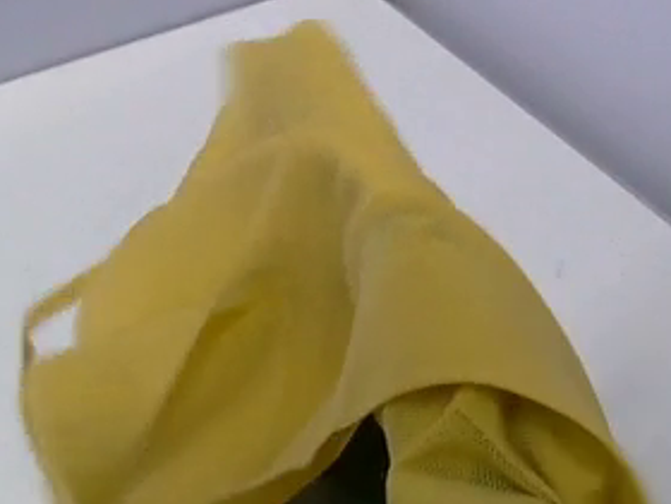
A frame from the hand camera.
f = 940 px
Find the depth of point (494, 224). Measure in cm. Number only.
71

what's the real distance point (502, 466) to point (70, 183)
Measure in cm. Number only.
60

Tell me the distance between the camera and point (667, 315). Measure in cm. Number only.
67

Tell me how far into the scene point (396, 56) sits, measured from the camera. Measure in cm. Number only.
83

Tell me the distance between the camera and point (418, 356). Measure in cm. Number only.
10

Please report the distance between the lens and point (502, 466). Measure in cm. Number only.
9

How far is point (106, 188) from where the picture was taken (cm)? Number only.
67

Check: point (70, 183) nearer than 30 cm to camera?
No

